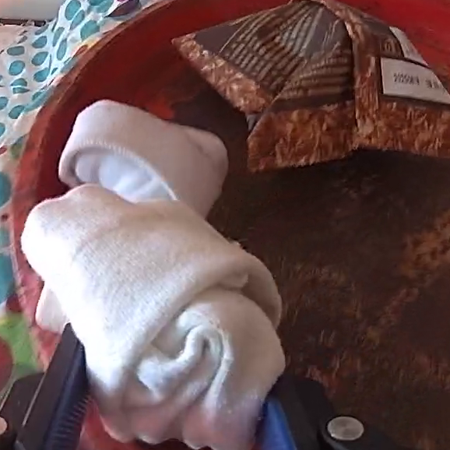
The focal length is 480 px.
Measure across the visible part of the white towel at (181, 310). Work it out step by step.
True span ≈ 4.5 cm
Opposite edges: (86, 355), (267, 270)
Apparent span = √((267 - 86)² + (355 - 270)²) = 200 px
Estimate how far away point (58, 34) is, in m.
0.482
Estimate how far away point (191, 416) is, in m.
0.096
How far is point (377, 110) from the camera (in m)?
0.168
